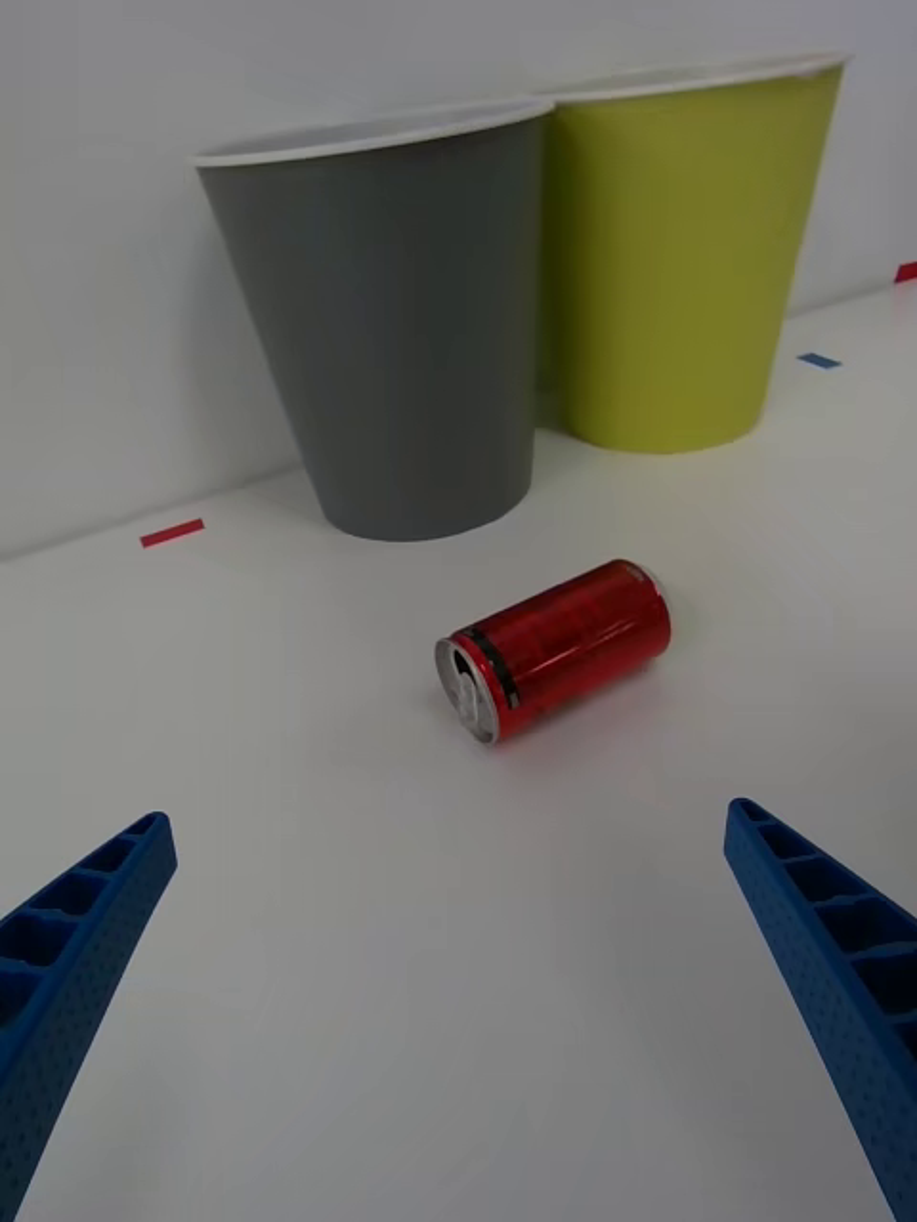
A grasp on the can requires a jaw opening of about five centimetres.
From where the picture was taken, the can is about thirty-three centimetres away.
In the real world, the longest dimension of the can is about eleven centimetres.
